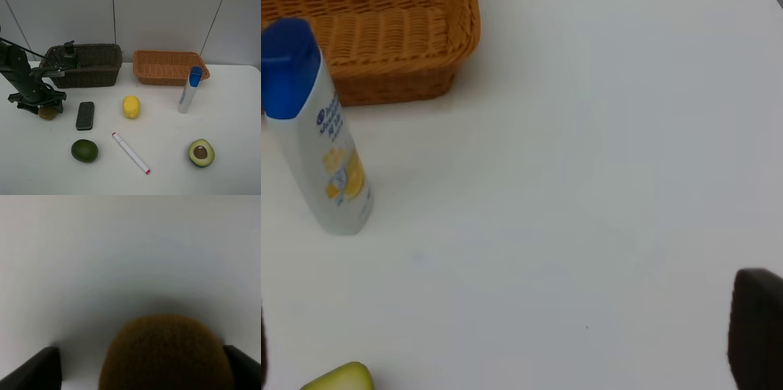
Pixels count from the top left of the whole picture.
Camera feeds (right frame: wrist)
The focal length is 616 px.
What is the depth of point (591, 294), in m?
0.425
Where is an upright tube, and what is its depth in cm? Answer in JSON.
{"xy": [315, 139], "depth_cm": 39.3}
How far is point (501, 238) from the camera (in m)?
0.463
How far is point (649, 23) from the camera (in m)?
0.640
